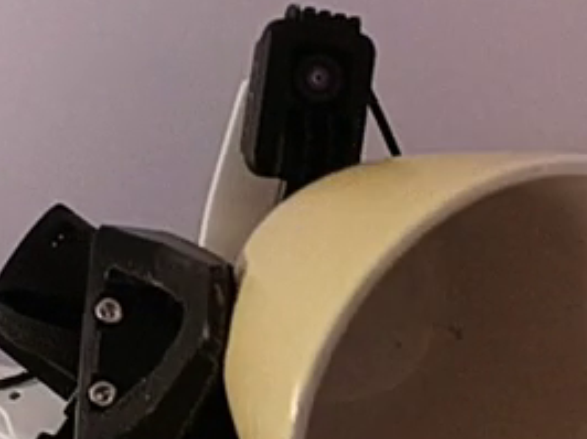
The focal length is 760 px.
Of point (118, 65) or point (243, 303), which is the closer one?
point (243, 303)

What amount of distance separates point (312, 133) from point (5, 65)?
0.518m

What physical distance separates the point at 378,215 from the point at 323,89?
0.453 feet

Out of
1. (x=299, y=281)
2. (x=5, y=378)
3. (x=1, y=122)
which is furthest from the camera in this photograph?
(x=1, y=122)

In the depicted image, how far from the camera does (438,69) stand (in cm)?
72.7

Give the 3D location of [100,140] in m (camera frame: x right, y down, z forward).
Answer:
(-0.178, -0.073, 0.685)

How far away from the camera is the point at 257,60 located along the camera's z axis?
0.234 meters

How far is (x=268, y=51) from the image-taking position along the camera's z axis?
0.228 meters

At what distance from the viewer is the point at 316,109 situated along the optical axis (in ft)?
0.768

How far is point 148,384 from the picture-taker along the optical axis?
158 millimetres

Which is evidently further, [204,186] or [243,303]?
[204,186]

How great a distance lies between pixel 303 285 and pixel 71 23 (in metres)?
0.625

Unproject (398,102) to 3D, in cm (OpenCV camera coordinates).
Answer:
(10.1, -11.3, 72.5)

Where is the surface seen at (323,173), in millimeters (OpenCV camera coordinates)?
(9, -14, 237)

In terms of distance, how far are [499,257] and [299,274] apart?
0.056 m

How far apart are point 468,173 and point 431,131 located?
2.143ft

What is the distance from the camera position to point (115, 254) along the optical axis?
180mm

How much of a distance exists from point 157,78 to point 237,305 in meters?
0.571

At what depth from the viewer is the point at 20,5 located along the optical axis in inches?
25.74

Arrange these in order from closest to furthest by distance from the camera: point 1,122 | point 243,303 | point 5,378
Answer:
point 243,303 → point 5,378 → point 1,122

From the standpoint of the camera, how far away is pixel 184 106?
27.28 inches

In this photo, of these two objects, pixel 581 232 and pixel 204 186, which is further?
pixel 204 186

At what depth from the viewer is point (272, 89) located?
9.05 inches
